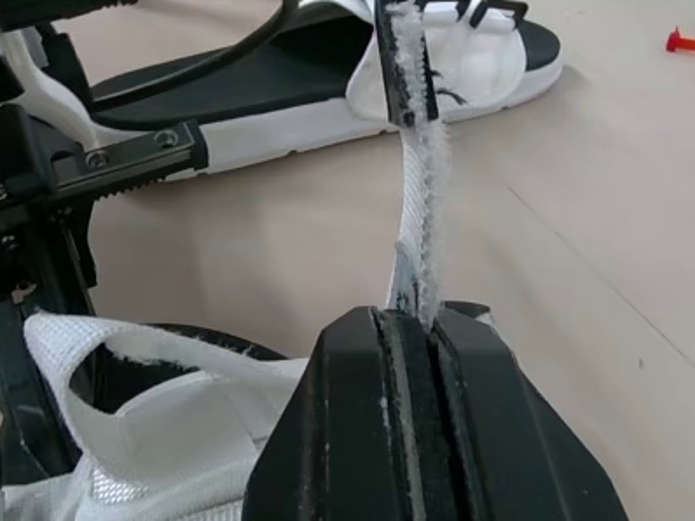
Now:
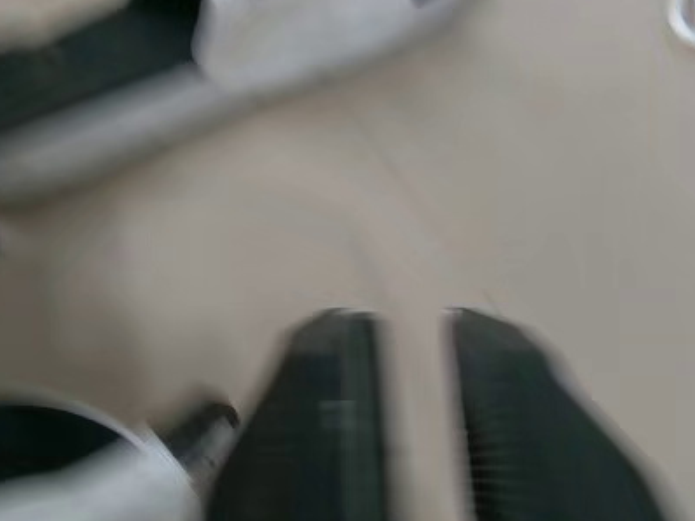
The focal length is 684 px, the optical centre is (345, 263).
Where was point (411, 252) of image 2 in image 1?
[546, 260]
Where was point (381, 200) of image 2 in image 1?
[511, 219]
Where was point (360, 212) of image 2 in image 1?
[492, 226]
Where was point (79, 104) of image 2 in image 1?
[235, 106]
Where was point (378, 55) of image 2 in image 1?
[490, 113]
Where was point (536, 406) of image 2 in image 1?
on the gripper
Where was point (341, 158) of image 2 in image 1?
[467, 184]
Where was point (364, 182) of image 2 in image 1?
[492, 204]
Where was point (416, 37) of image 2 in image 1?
[522, 104]
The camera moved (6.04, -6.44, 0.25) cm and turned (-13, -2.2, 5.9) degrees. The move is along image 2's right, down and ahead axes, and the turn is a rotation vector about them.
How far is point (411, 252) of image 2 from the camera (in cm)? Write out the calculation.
Same point in image 1: (546, 260)
Lens distortion: small
Without the rotation = (546, 260) rotated by (13, 2.2, -5.9) degrees = (572, 78)
Shift in y = 78 - 252 = -174 px
Pixels from centre = 78 - 263 = -185 px
Depth = (focal length * move down - pixels from centre * move ahead) / shift = (684 * (-6.44) - (-185) * 0.25) / (-174) = (-4404.96 - (-46.25)) / (-174) = -4358.71 / (-174) = 25.1 cm
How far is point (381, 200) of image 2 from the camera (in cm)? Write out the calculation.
Same point in image 1: (511, 219)
Lens distortion: small
Without the rotation = (511, 219) rotated by (13, 2.2, -5.9) degrees = (533, 37)
Shift in y = 37 - 200 = -163 px
Pixels from centre = 37 - 263 = -226 px
Depth = (focal length * move down - pixels from centre * move ahead) / shift = (684 * (-6.44) - (-226) * 0.25) / (-163) = (-4404.96 - (-56.5)) / (-163) = -4348.46 / (-163) = 26.7 cm
